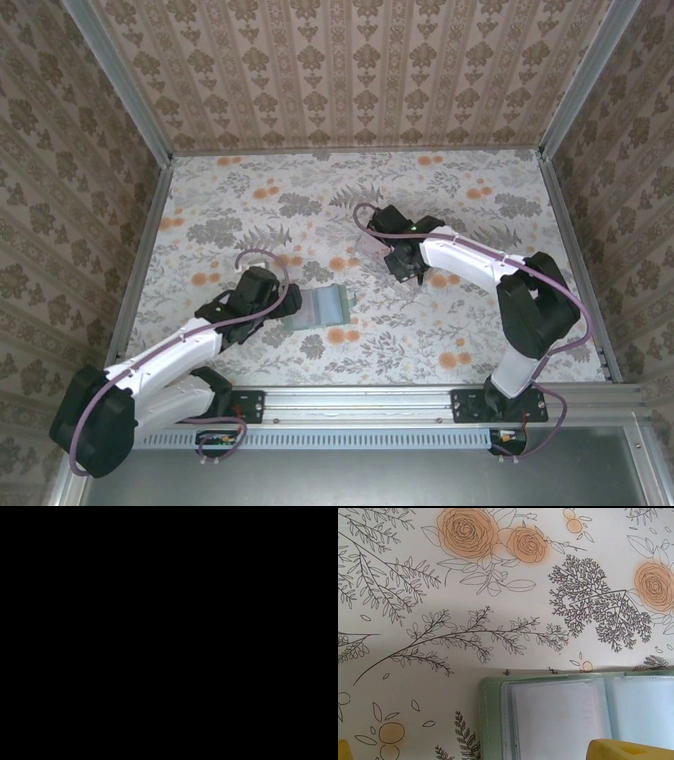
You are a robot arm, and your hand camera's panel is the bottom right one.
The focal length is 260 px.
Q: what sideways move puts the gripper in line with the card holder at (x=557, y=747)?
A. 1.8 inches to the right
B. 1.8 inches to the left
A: A
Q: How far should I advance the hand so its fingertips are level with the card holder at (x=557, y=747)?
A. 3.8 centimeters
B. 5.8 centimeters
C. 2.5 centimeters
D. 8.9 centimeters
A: A
